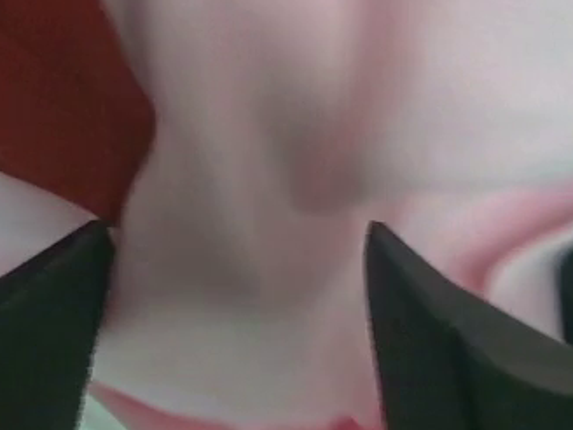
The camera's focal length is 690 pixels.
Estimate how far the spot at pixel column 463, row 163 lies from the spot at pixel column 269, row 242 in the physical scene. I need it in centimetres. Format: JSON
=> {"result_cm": 4.7}
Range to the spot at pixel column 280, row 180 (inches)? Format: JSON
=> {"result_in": 6.1}
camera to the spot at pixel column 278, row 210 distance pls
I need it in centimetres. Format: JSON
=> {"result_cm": 15.7}
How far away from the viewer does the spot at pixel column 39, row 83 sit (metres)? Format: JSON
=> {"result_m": 0.139}
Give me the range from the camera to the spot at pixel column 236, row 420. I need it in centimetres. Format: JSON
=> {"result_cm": 18.3}
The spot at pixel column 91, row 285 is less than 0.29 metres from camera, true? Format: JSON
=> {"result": true}
